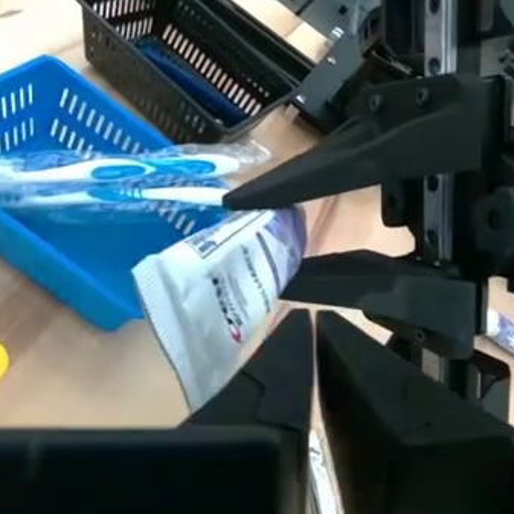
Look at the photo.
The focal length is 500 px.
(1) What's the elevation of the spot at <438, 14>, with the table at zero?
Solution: 22.4 cm.
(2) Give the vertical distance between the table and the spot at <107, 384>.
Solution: 0.0 cm.
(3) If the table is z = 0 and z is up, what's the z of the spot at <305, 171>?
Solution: 18.4 cm.
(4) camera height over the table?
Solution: 27.3 cm.
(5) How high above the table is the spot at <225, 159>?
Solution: 7.4 cm.
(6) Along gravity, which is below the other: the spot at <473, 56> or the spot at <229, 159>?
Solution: The spot at <229, 159>.
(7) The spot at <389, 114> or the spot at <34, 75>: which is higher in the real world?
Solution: The spot at <389, 114>.
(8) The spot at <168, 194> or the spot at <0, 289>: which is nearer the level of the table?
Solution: The spot at <0, 289>.
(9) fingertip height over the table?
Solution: 19.0 cm.
